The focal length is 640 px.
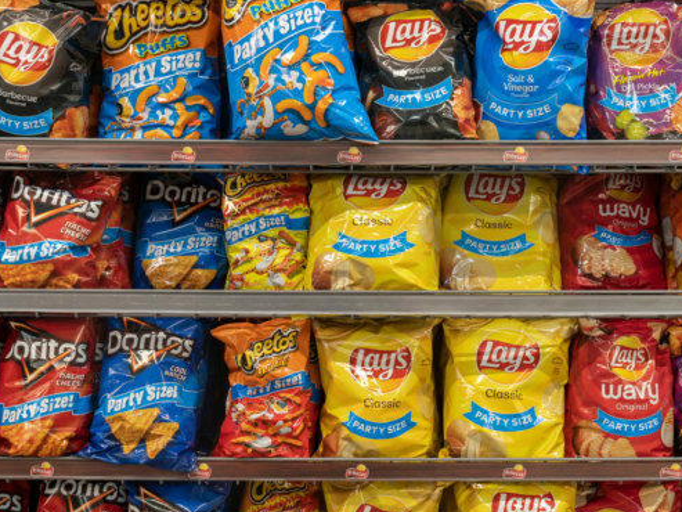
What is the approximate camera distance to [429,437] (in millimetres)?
1718

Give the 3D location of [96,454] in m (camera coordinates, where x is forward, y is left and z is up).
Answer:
(1.66, 0.64, -0.52)

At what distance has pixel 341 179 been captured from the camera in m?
1.72

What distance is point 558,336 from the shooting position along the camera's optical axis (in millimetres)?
1720

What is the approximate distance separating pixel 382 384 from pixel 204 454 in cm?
53

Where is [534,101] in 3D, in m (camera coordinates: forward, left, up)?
(1.62, -0.49, 0.39)

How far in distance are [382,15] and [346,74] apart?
0.25 metres

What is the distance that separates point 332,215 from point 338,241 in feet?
0.26

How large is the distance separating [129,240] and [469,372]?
3.41ft

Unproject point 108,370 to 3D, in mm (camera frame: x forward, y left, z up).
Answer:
(1718, 631, -310)

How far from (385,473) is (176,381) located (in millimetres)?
608

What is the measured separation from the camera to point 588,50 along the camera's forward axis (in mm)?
1729

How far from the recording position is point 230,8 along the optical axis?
158cm

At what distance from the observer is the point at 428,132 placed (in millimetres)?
1607

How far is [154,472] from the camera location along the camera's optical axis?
1.67 m

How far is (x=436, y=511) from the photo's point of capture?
176 centimetres

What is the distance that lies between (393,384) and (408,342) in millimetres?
117

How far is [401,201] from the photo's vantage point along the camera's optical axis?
66.1 inches
